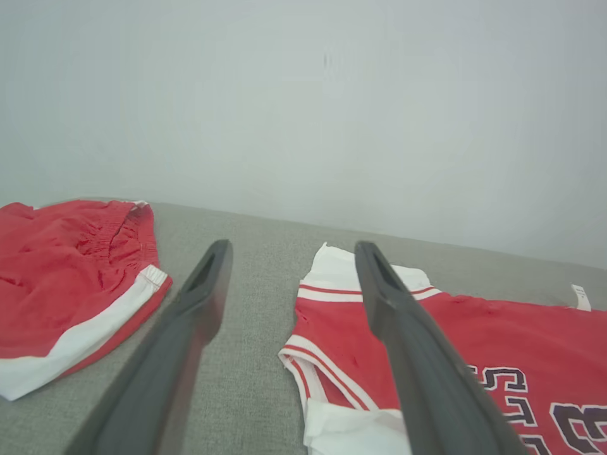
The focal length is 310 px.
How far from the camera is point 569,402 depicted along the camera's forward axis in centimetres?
25.3

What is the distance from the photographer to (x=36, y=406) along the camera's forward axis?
170mm

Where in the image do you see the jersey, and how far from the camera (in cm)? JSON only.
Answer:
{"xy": [540, 341], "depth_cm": 30.4}

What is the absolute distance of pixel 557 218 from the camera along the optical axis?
2.359 ft

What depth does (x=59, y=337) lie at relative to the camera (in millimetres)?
197

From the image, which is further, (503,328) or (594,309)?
(594,309)

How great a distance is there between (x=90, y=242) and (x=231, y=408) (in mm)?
232

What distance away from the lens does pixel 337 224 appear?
2.215 ft

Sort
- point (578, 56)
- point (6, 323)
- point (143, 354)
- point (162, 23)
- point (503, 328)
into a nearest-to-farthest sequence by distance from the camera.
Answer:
1. point (143, 354)
2. point (6, 323)
3. point (503, 328)
4. point (162, 23)
5. point (578, 56)

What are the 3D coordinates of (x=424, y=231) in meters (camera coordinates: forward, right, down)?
(0.702, 0.271, 0.010)

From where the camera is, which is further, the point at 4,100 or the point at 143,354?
the point at 4,100

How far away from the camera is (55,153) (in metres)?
0.557

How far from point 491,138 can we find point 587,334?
41.6 centimetres

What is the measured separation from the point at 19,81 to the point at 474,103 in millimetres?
838

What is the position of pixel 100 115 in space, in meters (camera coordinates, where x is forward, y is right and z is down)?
(0.540, -0.376, -0.208)

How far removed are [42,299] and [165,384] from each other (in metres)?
0.242

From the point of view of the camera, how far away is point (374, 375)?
0.233m

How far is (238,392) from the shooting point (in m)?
0.206
